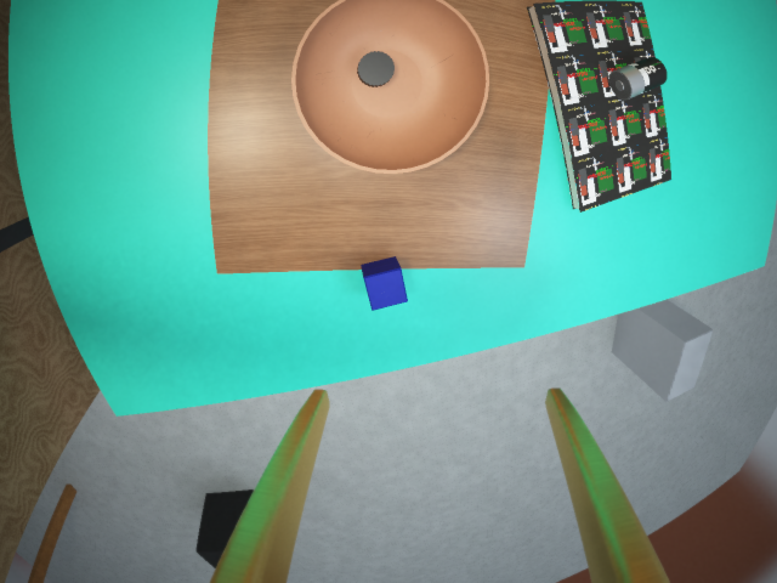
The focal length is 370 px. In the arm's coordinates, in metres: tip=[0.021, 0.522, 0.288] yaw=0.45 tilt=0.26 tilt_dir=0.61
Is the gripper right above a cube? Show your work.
Cube: pixel (384, 283)
Spot straight below the gripper: (374, 235)
Error right in the image: about 0.003 m
Error up in the image: about -0.035 m
Image right, in the arm's axes = (cos(yaw), sin(yaw)) = (cos(0.45), sin(0.45)) = (0.900, 0.435)
Image up, in the arm's axes = (-sin(yaw), cos(yaw)) = (-0.435, 0.900)
Move = error right * image right + error up * image up = 0.003 * (0.900, 0.435) + (-0.035) * (-0.435, 0.900) = (0.018, -0.030) m
Goal = tip + move = (0.021, 0.522) + (0.018, -0.030) = (0.039, 0.492) m
Length of the move = sqrt(0.018^2 + (-0.030)^2) = 0.035 m
Lined up (within 0.02 m)? 0.035 >= 0.02, so no
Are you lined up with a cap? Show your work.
Cap: pixel (375, 68)
Spot straight below the gripper: (374, 235)
Error right in the image: about 0.004 m
Error up in the image: about 0.150 m
Image right, in the arm's axes = (cos(yaw), sin(yaw)) = (cos(0.45), sin(0.45)) = (0.900, 0.435)
Image up, in the arm's axes = (-sin(yaw), cos(yaw)) = (-0.435, 0.900)
Move = error right * image right + error up * image up = 0.004 * (0.900, 0.435) + 0.150 * (-0.435, 0.900) = (-0.062, 0.137) m
Goal = tip + move = (0.021, 0.522) + (-0.062, 0.137) = (-0.041, 0.659) m
Length of the move = sqrt((-0.062)^2 + 0.137^2) = 0.150 m
Lined up (within 0.02 m)? 0.150 >= 0.02, so no
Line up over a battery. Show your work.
Battery: pixel (637, 78)
Spot straight below the gripper: (374, 235)
Error right in the image: about 0.251 m
Error up in the image: about 0.166 m
Image right, in the arm's axes = (cos(yaw), sin(yaw)) = (cos(0.45), sin(0.45)) = (0.900, 0.435)
Image up, in the arm's axes = (-sin(yaw), cos(yaw)) = (-0.435, 0.900)
Move = error right * image right + error up * image up = 0.251 * (0.900, 0.435) + 0.166 * (-0.435, 0.900) = (0.154, 0.259) m
Goal = tip + move = (0.021, 0.522) + (0.154, 0.259) = (0.175, 0.781) m
Length of the move = sqrt(0.154^2 + 0.259^2) = 0.301 m
Lined up already (within 0.02 m)? 0.301 >= 0.02, so no
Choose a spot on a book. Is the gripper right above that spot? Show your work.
Book: pixel (586, 103)
Spot straight below the gripper: (374, 235)
Error right in the image: about 0.212 m
Error up in the image: about 0.132 m
Image right, in the arm's axes = (cos(yaw), sin(yaw)) = (cos(0.45), sin(0.45)) = (0.900, 0.435)
Image up, in the arm's axes = (-sin(yaw), cos(yaw)) = (-0.435, 0.900)
Move = error right * image right + error up * image up = 0.212 * (0.900, 0.435) + 0.132 * (-0.435, 0.900) = (0.133, 0.211) m
Goal = tip + move = (0.021, 0.522) + (0.133, 0.211) = (0.154, 0.733) m
Length of the move = sqrt(0.133^2 + 0.211^2) = 0.249 m
Lined up (within 0.02 m)? 0.249 >= 0.02, so no
